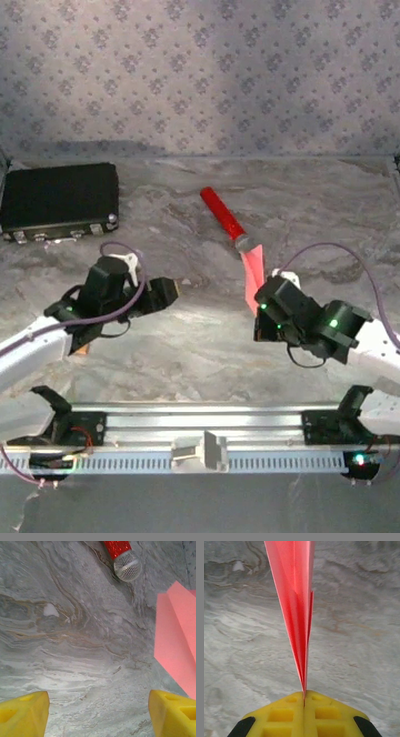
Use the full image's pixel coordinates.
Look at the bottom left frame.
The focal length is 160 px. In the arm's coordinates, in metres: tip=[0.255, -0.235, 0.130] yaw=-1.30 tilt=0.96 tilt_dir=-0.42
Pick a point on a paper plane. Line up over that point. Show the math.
Paper plane: at (191, 647)
Where the gripper would land: (28, 688)
Error right in the picture ≈ 0.169 m
Error up in the picture ≈ 0.051 m
Picture right, in the arm's axes = (cos(yaw), sin(yaw)) = (cos(-1.30), sin(-1.30)) = (0.267, -0.964)
Picture up, in the arm's axes = (-sin(yaw), cos(yaw)) = (0.964, 0.267)
Move = error right * picture right + error up * picture up = 0.169 * (0.267, -0.964) + 0.051 * (0.964, 0.267) = (0.094, -0.149) m
Goal = tip + move = (0.255, -0.235) + (0.094, -0.149) = (0.349, -0.384) m
Distance to move = sqrt(0.094^2 + (-0.149)^2) = 0.176 m
Lined up before moving (within 0.02 m)? 0.176 >= 0.02, so no
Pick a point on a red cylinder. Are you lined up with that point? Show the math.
Red cylinder: at (126, 565)
Where the gripper would land: (28, 688)
Error right in the picture ≈ 0.132 m
Error up in the picture ≈ 0.200 m
Picture right, in the arm's axes = (cos(yaw), sin(yaw)) = (cos(-1.30), sin(-1.30)) = (0.267, -0.964)
Picture up, in the arm's axes = (-sin(yaw), cos(yaw)) = (0.964, 0.267)
Move = error right * picture right + error up * picture up = 0.132 * (0.267, -0.964) + 0.200 * (0.964, 0.267) = (0.228, -0.074) m
Goal = tip + move = (0.255, -0.235) + (0.228, -0.074) = (0.483, -0.309) m
Distance to move = sqrt(0.228^2 + (-0.074)^2) = 0.240 m
Lined up (within 0.02 m)? 0.240 >= 0.02, so no
